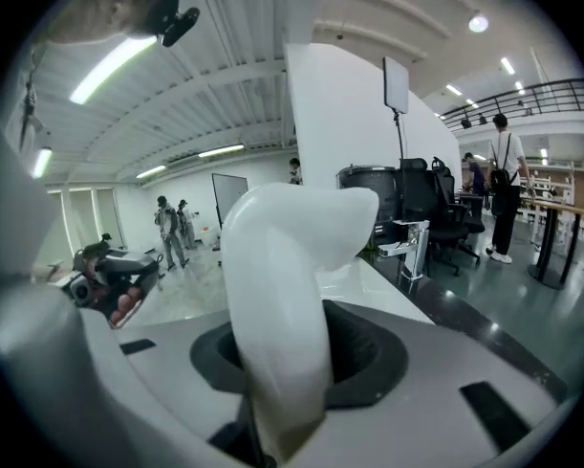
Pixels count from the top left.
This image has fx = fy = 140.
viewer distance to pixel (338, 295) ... 36.7 centimetres
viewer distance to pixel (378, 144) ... 127.1 centimetres
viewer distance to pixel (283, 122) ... 250.9 centimetres
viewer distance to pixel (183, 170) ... 402.6 centimetres
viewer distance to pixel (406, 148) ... 133.8 centimetres
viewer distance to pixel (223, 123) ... 258.7 centimetres
